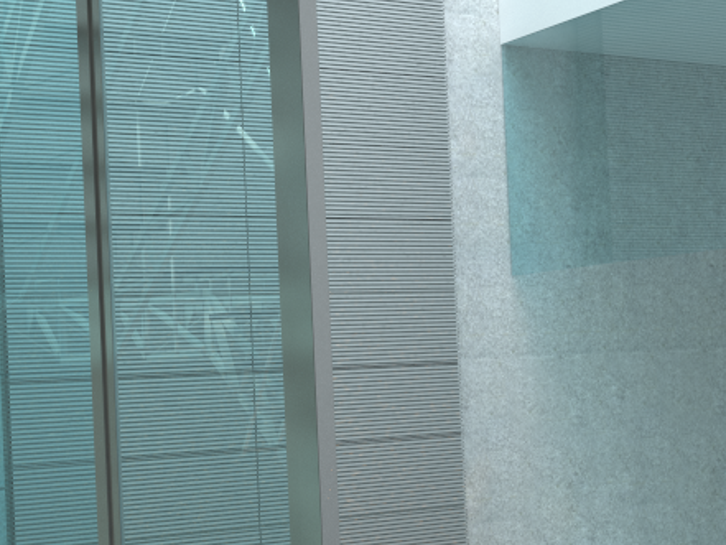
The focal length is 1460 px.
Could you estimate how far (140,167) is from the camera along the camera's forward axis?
2512 millimetres

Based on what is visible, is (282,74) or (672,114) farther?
(672,114)

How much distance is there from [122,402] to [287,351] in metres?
0.65

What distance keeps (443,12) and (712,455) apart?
2598 mm

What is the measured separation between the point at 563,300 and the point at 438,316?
2.84 feet

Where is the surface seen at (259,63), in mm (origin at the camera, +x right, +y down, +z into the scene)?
(-149, -300, 2122)

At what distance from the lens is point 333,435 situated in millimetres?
1978

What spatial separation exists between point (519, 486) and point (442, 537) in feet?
2.04

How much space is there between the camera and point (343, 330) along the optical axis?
6061 mm

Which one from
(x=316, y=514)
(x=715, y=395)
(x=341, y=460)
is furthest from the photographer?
(x=715, y=395)

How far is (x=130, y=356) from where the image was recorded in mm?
2562

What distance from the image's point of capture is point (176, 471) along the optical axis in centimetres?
239

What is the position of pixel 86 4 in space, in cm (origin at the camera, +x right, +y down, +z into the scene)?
(-51, -49, 271)

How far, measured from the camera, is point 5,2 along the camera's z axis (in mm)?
3165

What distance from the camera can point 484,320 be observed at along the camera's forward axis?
21.8 feet

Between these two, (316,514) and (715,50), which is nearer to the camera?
(316,514)

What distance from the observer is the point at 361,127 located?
619 centimetres

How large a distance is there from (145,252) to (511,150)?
4417 millimetres

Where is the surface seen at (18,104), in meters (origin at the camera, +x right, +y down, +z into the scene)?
(-0.72, -0.35, 3.10)

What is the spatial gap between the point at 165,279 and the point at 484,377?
4324 mm

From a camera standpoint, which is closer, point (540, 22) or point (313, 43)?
point (313, 43)

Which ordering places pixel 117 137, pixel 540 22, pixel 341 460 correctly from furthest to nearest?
pixel 540 22 → pixel 341 460 → pixel 117 137

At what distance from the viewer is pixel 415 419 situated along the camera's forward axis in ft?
20.4
